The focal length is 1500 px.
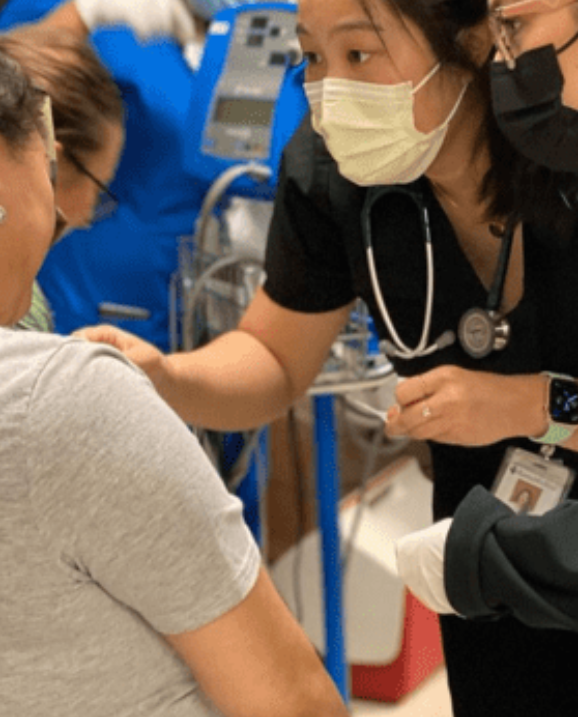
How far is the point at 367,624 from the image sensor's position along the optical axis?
3.21 m

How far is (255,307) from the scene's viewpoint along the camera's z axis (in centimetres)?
183

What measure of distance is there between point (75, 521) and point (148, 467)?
2.4 inches

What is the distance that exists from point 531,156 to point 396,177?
206 millimetres

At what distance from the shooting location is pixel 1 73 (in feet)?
3.80

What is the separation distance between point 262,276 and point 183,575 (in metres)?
1.28

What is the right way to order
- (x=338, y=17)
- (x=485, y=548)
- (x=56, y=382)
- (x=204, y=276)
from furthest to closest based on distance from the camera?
(x=204, y=276) → (x=338, y=17) → (x=485, y=548) → (x=56, y=382)

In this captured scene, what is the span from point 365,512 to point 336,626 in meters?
0.91

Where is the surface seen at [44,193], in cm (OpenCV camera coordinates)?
(-19, -13, 119)

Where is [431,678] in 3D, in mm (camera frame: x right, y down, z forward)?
(315, 703, 3311)

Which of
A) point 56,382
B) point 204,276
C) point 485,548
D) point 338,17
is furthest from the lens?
point 204,276

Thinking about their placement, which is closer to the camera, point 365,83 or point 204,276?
point 365,83

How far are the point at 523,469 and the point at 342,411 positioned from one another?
1981 mm

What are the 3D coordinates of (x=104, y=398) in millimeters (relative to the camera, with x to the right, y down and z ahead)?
(-125, 27, 1028)

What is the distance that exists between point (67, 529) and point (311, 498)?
2558 millimetres

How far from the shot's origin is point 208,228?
234 centimetres

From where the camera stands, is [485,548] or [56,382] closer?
[56,382]

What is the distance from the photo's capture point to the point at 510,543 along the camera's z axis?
124 centimetres

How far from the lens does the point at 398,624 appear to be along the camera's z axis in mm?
3155

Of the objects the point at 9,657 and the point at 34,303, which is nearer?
the point at 9,657

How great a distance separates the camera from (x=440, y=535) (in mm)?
1389

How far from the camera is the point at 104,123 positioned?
2188 millimetres

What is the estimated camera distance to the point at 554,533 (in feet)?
3.95
